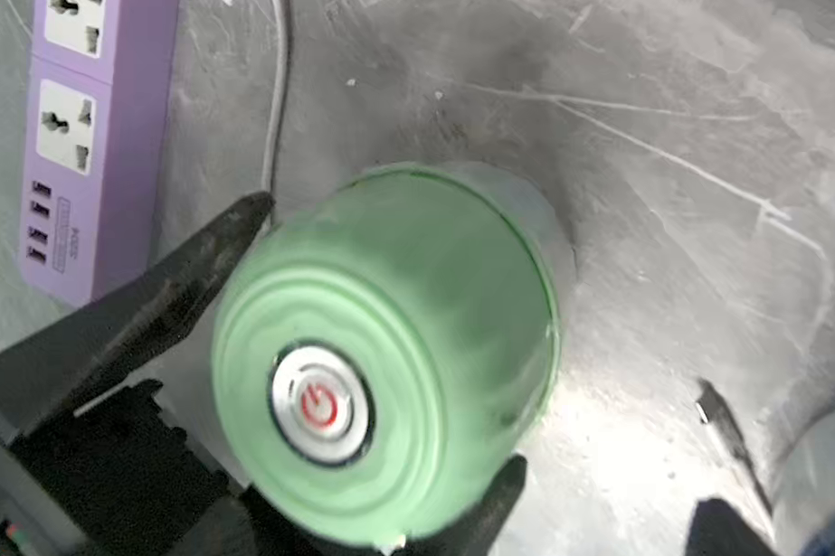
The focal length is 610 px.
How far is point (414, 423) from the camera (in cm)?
13.4
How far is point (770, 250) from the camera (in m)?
0.204
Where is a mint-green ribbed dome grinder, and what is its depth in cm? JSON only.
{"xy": [391, 325], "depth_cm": 13.3}
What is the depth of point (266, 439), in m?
0.146
